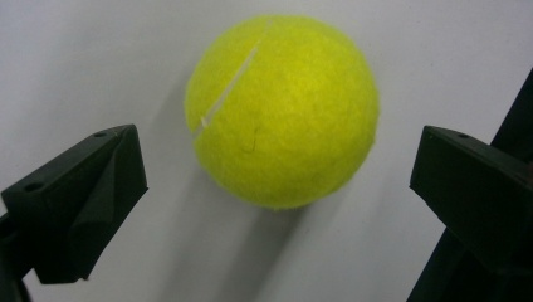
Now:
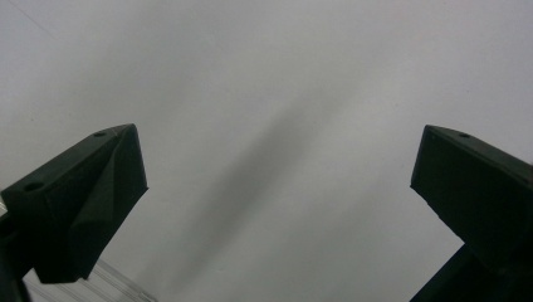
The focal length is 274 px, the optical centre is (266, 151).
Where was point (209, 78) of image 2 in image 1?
hidden
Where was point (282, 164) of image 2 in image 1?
[163, 265]
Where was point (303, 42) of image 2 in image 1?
[145, 118]
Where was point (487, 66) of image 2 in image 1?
[377, 85]
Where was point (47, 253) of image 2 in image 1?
on the gripper
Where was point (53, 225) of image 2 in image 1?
on the gripper
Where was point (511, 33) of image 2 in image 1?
[393, 41]
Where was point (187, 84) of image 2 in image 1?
hidden
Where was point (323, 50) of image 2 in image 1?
[173, 122]
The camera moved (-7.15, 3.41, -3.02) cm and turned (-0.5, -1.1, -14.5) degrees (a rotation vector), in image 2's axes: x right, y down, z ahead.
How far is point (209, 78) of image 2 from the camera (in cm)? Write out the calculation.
Same point in image 1: hidden, so can't triangulate
Depth: about 16.0 cm
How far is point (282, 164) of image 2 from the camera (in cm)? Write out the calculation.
Same point in image 1: (163, 265)
Lens distortion: small
Corrected for the turn = (163, 265) rotated by (0.5, 1.1, 14.5) degrees = (145, 233)
Shift in x = 145 - 282 = -137 px
Pixels from centre = 145 - 266 = -121 px
Depth = (focal length * move right - pixels from centre * move ahead) / shift = (274 * (-7.15) - (-121) * (-3.02)) / (-137) = (-1959.1 - 365.42) / (-137) = -2324.52 / (-137) = 17.0 cm
